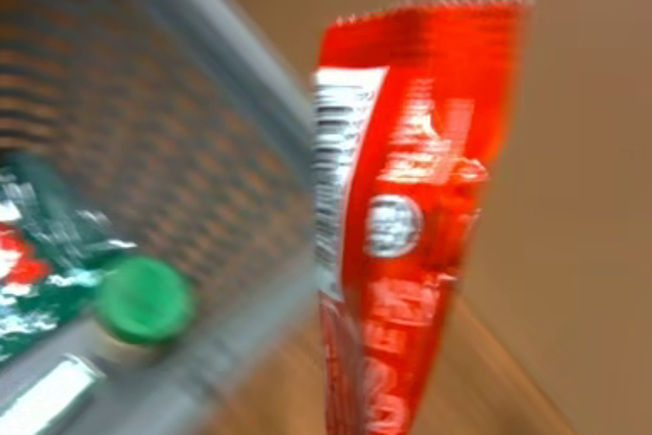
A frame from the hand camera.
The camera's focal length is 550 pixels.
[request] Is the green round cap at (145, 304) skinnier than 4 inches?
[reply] yep
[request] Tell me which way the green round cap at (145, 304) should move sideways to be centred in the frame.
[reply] right
